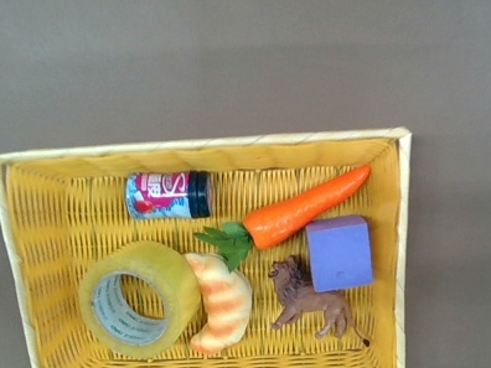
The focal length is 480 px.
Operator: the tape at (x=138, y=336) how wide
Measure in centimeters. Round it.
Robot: 12 centimeters
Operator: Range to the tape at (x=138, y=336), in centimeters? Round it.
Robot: 50 centimeters
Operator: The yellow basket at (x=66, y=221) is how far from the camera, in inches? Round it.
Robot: 20 inches
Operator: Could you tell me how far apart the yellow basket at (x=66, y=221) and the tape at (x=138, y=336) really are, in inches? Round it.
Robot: 6 inches
